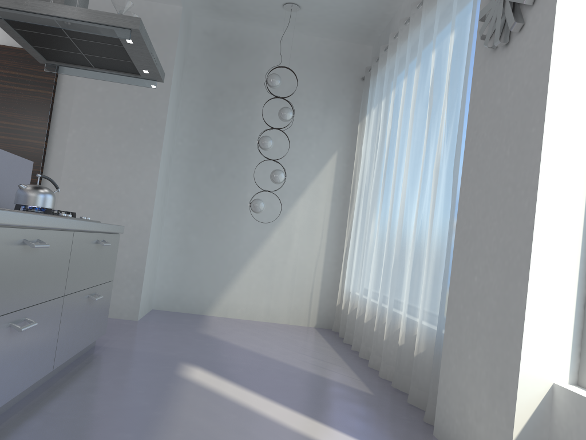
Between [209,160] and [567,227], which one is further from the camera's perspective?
[209,160]

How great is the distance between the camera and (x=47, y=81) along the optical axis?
16.2 feet

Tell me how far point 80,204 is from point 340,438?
362 centimetres

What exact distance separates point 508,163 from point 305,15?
4003 mm

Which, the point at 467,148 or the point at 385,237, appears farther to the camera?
the point at 385,237

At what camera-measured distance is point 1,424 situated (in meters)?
2.17

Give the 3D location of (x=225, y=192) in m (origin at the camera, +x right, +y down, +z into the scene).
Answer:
(-0.80, -0.33, 6.01)

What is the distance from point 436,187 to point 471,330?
111 centimetres

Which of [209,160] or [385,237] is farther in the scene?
[209,160]

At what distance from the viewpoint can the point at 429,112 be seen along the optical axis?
3599 millimetres

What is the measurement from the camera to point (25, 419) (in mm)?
2255

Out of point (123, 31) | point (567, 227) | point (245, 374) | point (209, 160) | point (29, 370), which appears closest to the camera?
point (567, 227)

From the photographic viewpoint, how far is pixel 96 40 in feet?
10.5

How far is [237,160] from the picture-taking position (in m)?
6.04

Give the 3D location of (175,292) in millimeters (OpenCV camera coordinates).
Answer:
(-1361, 842, 5900)

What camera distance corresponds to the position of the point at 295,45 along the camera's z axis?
6.18m

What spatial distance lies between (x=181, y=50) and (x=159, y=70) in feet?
6.48

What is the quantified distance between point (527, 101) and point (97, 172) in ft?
13.4

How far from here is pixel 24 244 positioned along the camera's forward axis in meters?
2.15

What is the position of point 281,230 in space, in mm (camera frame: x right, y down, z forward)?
(-133, 120, 6067)

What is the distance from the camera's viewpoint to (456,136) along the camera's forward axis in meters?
3.21

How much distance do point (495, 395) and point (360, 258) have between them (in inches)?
117

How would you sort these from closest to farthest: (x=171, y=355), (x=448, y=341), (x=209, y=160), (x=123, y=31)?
(x=448, y=341) < (x=123, y=31) < (x=171, y=355) < (x=209, y=160)
